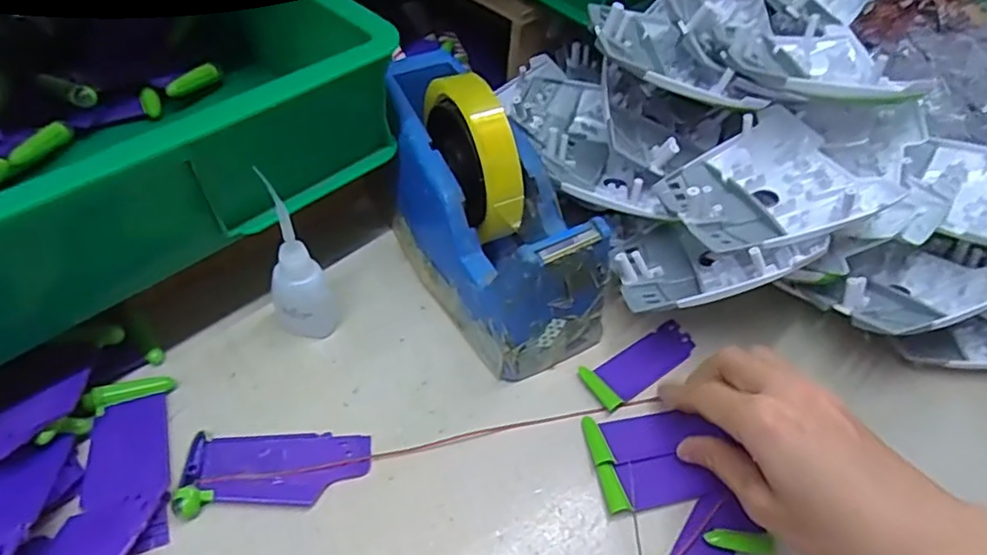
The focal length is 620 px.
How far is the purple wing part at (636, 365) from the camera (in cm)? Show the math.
Edges: (591, 393), (684, 331)
Actual size: about 6.7 cm
Size in pixels = sqrt((684 - 591)^2 + (393 - 331)^2) = 112 px
Depth = focal length * actual size / size in pixels = 620 * 6.7 / 112 = 37.1 cm
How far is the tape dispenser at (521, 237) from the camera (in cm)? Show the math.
Edges: (386, 74), (594, 345)
Actual size: about 20.6 cm
Size in pixels = sqrt((594 - 386)^2 + (345 - 74)^2) = 342 px
Depth = focal length * actual size / size in pixels = 620 * 20.6 / 342 = 37.3 cm
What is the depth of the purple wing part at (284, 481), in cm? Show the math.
Edges: (181, 473), (367, 473)
Actual size: about 9.3 cm
Size in pixels = 367 - 181 = 186 px
Depth = focal length * actual size / size in pixels = 620 * 9.3 / 186 = 31.0 cm
